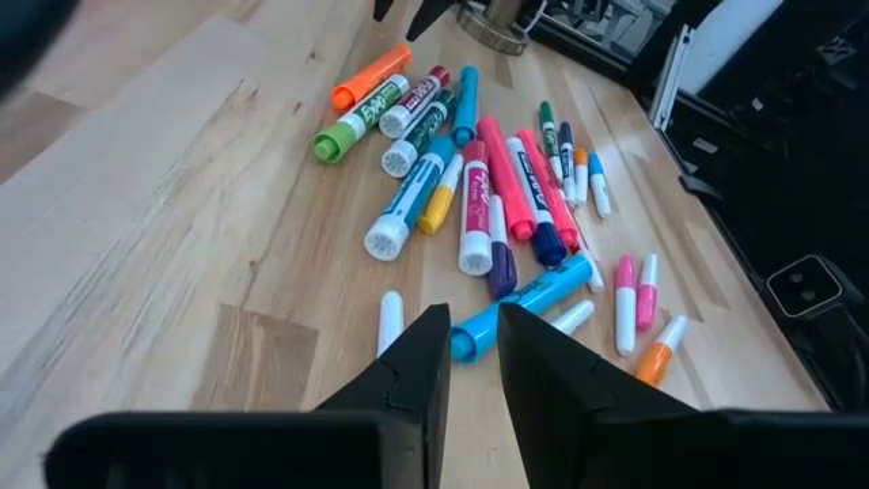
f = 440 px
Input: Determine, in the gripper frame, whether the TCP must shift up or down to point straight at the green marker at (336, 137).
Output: It's up.
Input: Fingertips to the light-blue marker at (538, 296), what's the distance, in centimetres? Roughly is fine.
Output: roughly 13 centimetres
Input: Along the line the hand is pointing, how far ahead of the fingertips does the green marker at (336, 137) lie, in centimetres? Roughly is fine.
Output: About 16 centimetres, forward only.
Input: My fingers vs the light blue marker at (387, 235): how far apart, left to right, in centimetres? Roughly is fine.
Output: Something like 3 centimetres left.
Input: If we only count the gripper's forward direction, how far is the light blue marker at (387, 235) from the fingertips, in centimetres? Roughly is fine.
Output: 11 centimetres more.
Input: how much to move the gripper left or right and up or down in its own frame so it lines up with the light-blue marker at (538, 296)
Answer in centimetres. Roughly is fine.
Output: Go 4 centimetres right and 5 centimetres down.
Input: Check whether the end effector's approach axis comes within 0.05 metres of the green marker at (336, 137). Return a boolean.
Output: False
